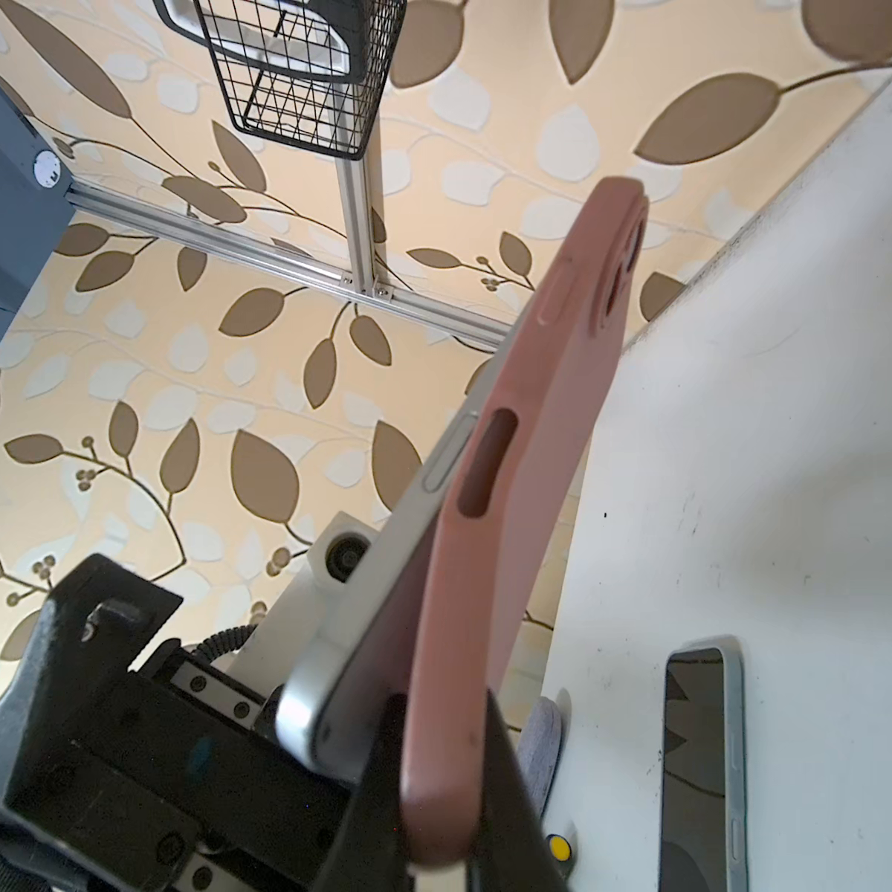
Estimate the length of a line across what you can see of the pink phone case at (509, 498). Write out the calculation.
Real size ~ 12.8 cm
Edge pixels: (407, 839), (606, 178)
Apparent size = sqrt((606 - 407)**2 + (839 - 178)**2) = 690 px
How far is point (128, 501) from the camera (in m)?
0.760
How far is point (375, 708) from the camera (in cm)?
8.7
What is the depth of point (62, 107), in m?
0.688
